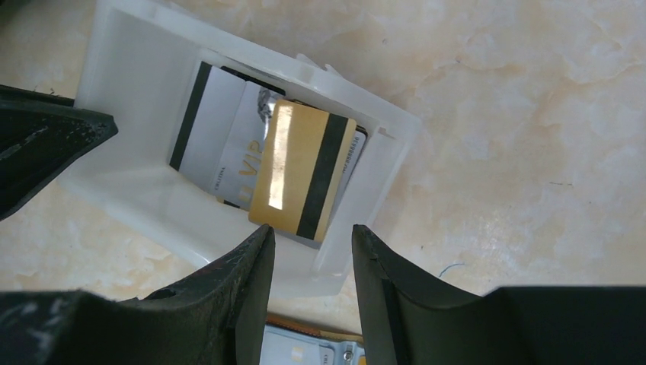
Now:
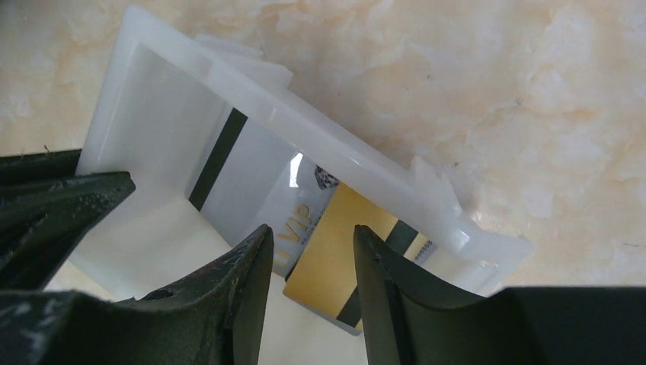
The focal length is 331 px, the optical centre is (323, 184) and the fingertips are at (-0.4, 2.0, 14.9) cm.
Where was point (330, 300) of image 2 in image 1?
[287, 218]
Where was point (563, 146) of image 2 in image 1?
[496, 97]
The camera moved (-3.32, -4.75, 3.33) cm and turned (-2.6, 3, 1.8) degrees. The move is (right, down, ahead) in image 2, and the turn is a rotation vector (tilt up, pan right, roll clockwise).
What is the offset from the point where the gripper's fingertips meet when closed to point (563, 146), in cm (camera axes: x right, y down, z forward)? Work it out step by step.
Match in image 1: (496, 97)
Lens distortion: small
Without the rotation = (496, 97) rotated by (2.6, -3, -1.8) degrees = (474, 78)
Disparity in x = 474 - 563 = -89 px
Pixels from centre = 474 - 323 = 151 px
Depth = (focal length * move right - pixels from centre * move ahead) / disparity = (331 * (-3.32) - 151 * 3.33) / (-89) = (-1098.92 - 502.83) / (-89) = -1601.75 / (-89) = 18.0 cm
Right of the camera ≈ 13.3 cm
Down from the camera ≈ -2.1 cm
From the fingertips = (right, down, depth) - fingertips = (13.3, -2.1, 18.0) - (-0.4, 2.0, 14.9) = (13.7, -4.1, 3.1) cm
Would closing now pinch that exact spot? no
